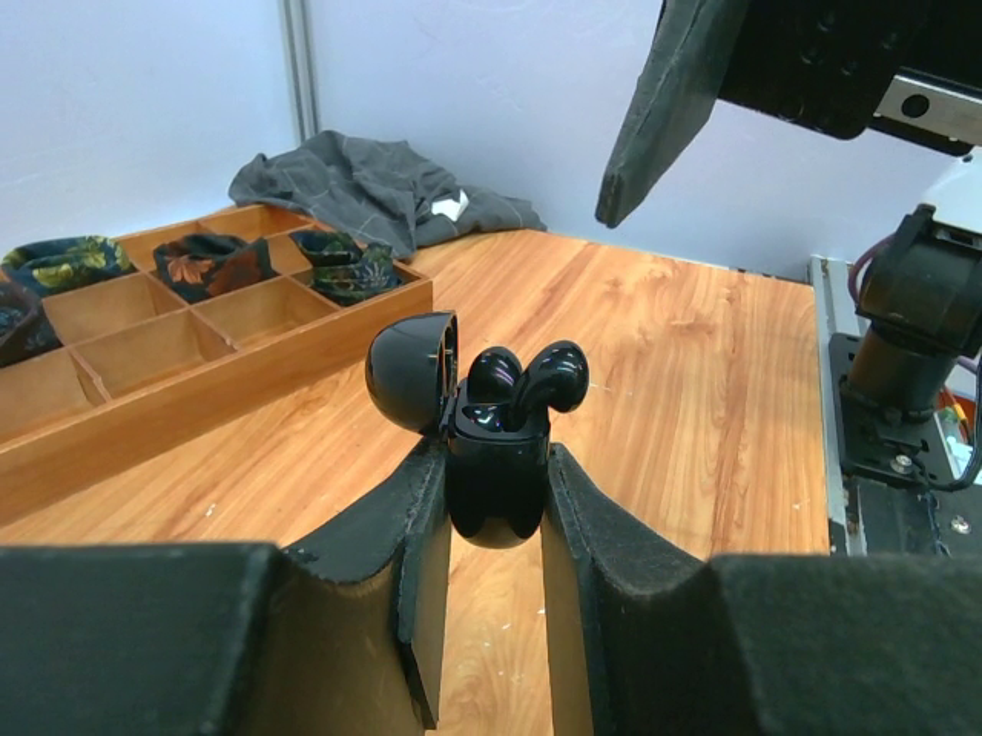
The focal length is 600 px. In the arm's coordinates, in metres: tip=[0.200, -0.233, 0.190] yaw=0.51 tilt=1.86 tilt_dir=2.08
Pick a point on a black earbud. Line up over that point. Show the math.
Black earbud: at (554, 382)
Going straight down, the gripper lands at: (497, 447)
Offset right in the image ≈ 0.010 m
Offset up in the image ≈ -0.018 m (measured parallel to the ground, though from here the point appears above the landing spot)
Image right, in the arm's axes = (cos(yaw), sin(yaw)) = (cos(0.51), sin(0.51)) = (0.873, 0.488)
Image up, in the arm's axes = (-sin(yaw), cos(yaw)) = (-0.488, 0.873)
Move = offset right × image right + offset up × image up = 0.010 × (0.873, 0.488) + (-0.018) × (-0.488, 0.873) = (0.018, -0.011) m
Target = tip + move = (0.200, -0.233) + (0.018, -0.011) = (0.218, -0.244) m
Length of the move = √(0.018² + (-0.011)²) = 0.021 m
Already lined up (within 0.02 m)? 0.021 ≥ 0.02, so no
